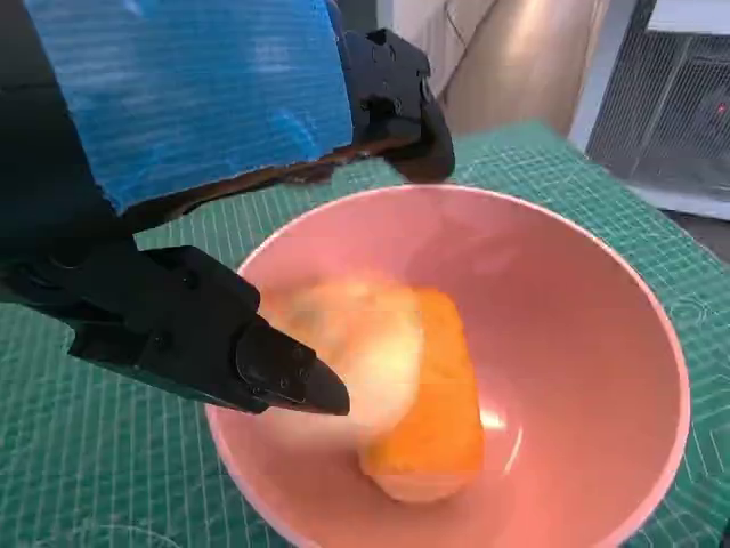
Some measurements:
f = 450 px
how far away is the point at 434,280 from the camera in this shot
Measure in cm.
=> 27.0 cm
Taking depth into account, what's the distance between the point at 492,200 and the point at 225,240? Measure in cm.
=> 23.9 cm
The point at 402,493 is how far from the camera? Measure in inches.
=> 7.7 in
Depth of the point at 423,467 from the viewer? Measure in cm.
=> 18.4 cm
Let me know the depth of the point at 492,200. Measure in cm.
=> 24.1 cm
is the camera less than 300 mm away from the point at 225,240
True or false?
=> false
